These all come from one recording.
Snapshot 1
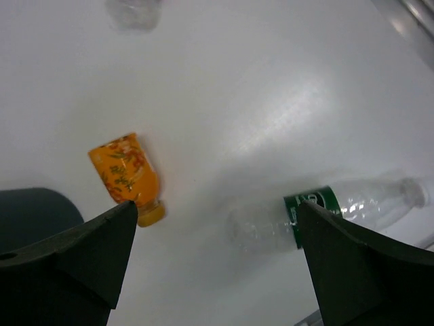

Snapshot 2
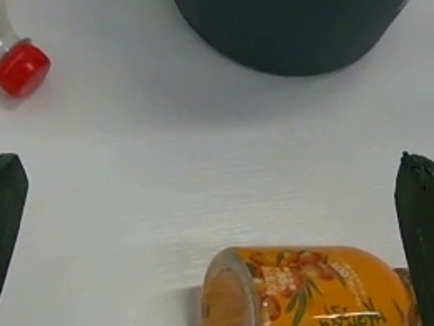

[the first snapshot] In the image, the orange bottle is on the left.
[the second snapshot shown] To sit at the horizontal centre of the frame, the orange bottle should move left.
